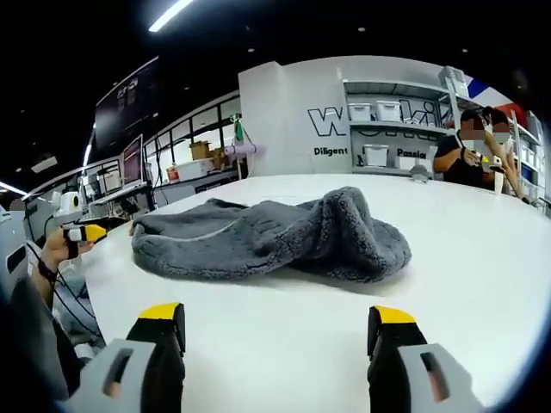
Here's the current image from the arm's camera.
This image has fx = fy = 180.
Q1. Estimate the true distance between the point at <238, 175> and the point at <264, 126>. A rough figure will do.
A1. Roughly 1.1 m

Q2. Depth check: which is nearer the camera, the point at <358, 145> or the point at <217, 254>?
A2. The point at <217, 254>

Q3. i need the depth for the point at <188, 89>
A rough figure will do.
A3. Roughly 2.8 m

Q4. What is the depth value of the point at <244, 70>? A rough figure will do.
A4. Roughly 2.6 m

Q5. how far the point at <244, 70> from the point at <319, 76>
A rough figure will do.
A5. Roughly 1.5 m

Q6. is the point at <238, 175> closer than 4 m to the camera
A6. Yes

Q7. Give an estimate of the distance between the point at <217, 254> and the point at <358, 145>. A rough figure will do.
A7. Roughly 2.9 m

Q8. What's the distance from my viewpoint to the point at <264, 126>? A rough figure will do.
A8. Roughly 2.9 m

